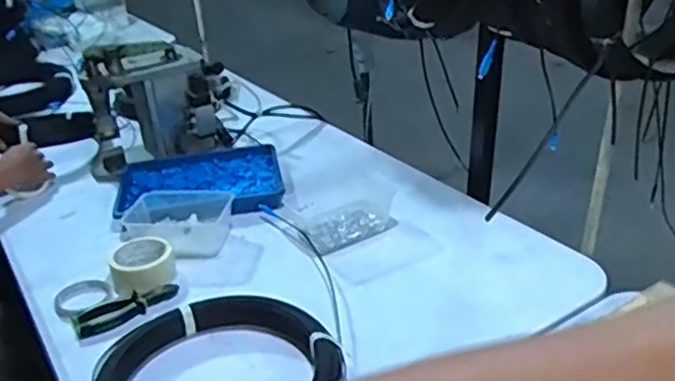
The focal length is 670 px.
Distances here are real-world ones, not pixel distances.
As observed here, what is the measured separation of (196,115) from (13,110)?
2.384 ft

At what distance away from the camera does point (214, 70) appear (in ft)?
4.874

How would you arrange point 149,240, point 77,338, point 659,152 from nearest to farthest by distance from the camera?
point 77,338
point 149,240
point 659,152

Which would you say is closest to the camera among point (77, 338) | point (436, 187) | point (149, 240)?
point (77, 338)

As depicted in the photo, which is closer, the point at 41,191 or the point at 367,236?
the point at 367,236

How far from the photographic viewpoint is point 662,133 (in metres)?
1.373

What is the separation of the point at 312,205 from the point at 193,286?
0.868ft

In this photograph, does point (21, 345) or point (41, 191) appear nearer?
point (21, 345)

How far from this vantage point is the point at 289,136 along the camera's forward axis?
1.624 m

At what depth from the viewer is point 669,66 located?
914mm

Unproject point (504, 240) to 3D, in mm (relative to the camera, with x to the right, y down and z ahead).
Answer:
(272, 81, 1090)

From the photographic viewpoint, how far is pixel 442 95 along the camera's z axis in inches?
67.48

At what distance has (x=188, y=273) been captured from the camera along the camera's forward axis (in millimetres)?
1126

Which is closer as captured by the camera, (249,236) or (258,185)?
(249,236)

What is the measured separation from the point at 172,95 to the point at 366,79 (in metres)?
1.353

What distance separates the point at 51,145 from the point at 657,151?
1321 millimetres

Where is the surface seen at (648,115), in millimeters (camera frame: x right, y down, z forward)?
(632, -153, 1366)

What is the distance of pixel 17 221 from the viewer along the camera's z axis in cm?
135.8

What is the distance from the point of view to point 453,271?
107.1 centimetres

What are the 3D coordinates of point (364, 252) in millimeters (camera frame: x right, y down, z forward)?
(46, 106, 1138)

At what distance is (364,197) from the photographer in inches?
48.59

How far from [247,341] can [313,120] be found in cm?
79.6

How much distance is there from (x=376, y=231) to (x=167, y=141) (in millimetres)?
576
